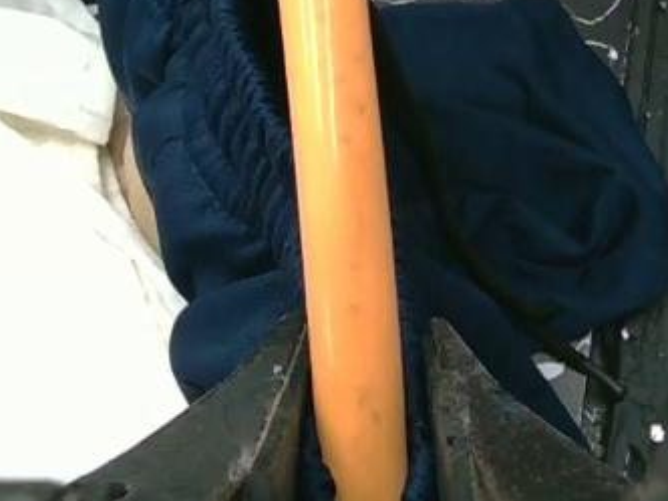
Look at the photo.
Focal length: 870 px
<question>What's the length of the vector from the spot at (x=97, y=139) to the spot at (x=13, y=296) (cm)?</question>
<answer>It's about 9.8 centimetres.</answer>
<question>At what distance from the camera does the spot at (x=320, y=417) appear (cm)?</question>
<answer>About 10.5 centimetres from the camera.</answer>
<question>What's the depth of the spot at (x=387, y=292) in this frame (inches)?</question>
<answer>It's about 4.1 inches away.</answer>
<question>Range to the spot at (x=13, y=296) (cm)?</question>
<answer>The depth is 42.7 centimetres.</answer>
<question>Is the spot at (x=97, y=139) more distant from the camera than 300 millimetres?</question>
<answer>yes</answer>
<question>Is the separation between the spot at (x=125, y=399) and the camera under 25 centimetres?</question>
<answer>no</answer>
